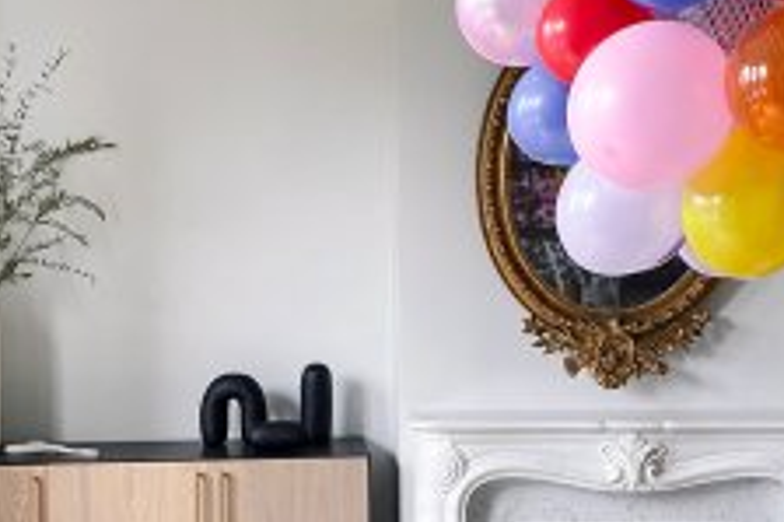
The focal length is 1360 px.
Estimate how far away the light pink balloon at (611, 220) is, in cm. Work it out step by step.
Endpoints: (554, 220), (680, 220)
True size ≈ 20.7 cm
Size in pixels = 680 - 554 = 126 px
Depth = focal length × true size / size in pixels = 1360 × 20.7 / 126 = 223.4 cm
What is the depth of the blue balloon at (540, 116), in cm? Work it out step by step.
Endpoints: (537, 63), (548, 167)
True size ≈ 17.9 cm
Size in pixels = √((548 - 537)² + (167 - 63)²) = 105 px
Depth = focal length × true size / size in pixels = 1360 × 17.9 / 105 = 231.8 cm
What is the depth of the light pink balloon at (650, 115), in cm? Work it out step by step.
Endpoints: (650, 21), (650, 189)
True size ≈ 23.7 cm
Size in pixels = 189 - 21 = 168 px
Depth = focal length × true size / size in pixels = 1360 × 23.7 / 168 = 191.9 cm
